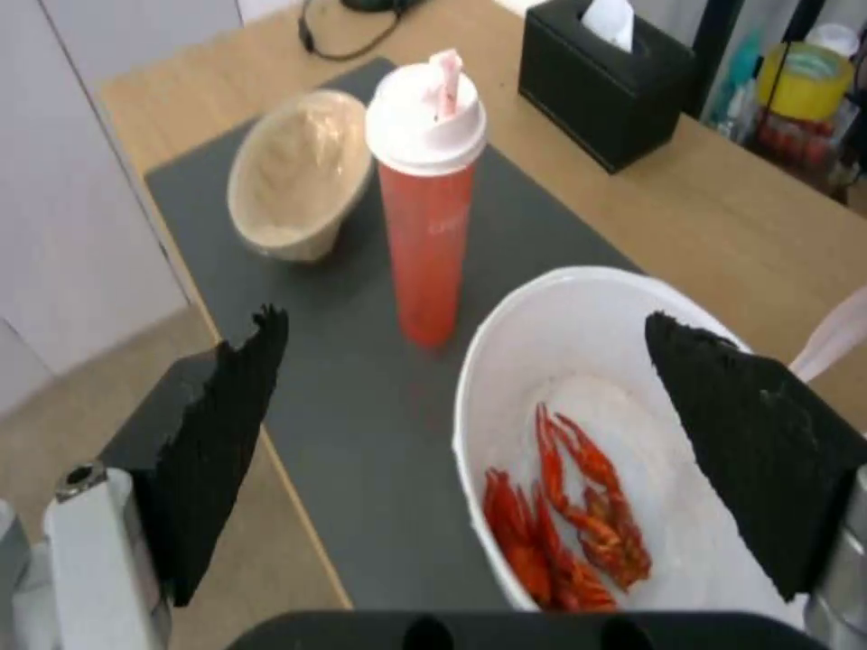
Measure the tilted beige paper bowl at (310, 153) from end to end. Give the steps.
Real size: about 21.3 cm
Opposite edges: (256, 250), (345, 92)
Size in pixels = sqrt((345 - 256)^2 + (250 - 92)^2) = 181 px
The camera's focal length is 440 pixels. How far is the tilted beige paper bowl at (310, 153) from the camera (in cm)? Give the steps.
Distance from the camera = focal length * real size / size in pixels = 440 * 21.3 / 181 = 51.8 cm
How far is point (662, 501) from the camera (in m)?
0.364
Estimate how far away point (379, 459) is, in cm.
39.0
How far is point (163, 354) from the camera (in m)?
1.337
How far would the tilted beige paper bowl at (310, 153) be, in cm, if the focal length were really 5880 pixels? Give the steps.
Distance from the camera = focal length * real size / size in pixels = 5880 * 21.3 / 181 = 692.0 cm
